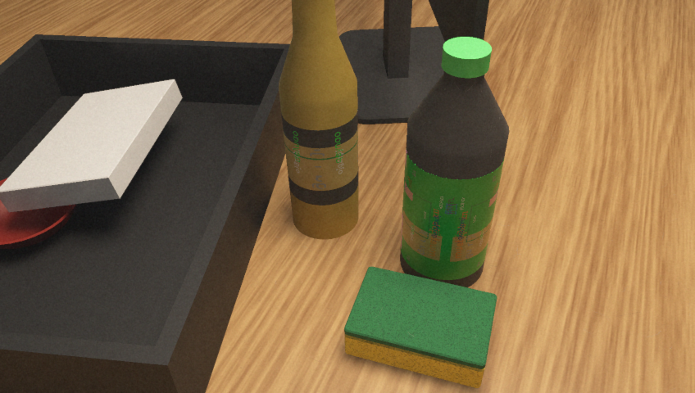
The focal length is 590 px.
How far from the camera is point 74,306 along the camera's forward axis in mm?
464

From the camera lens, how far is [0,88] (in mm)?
602

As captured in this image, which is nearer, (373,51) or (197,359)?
(197,359)

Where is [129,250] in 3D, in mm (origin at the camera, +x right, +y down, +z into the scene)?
(-186, 47, 509)

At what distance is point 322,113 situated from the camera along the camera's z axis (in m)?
0.43

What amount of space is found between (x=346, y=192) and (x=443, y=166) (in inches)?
4.79

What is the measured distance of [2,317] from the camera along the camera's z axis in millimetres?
457

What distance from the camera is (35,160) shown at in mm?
524

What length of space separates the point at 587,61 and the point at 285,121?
0.47 meters

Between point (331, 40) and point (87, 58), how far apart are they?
14.97 inches

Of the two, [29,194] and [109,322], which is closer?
[109,322]

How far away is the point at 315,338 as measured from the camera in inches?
17.34

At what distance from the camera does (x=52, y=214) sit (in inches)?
21.29

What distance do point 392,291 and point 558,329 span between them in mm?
128

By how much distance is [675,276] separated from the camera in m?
0.48

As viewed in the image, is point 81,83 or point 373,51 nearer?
point 81,83

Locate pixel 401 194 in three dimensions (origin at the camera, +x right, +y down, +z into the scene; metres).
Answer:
(0.051, -0.002, 0.563)

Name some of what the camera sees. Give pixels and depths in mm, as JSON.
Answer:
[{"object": "sponge", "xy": [421, 326], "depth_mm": 411}, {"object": "monitor", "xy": [389, 65], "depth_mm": 697}, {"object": "box", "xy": [93, 148], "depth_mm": 520}, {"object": "bottle", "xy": [453, 169], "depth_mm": 391}]
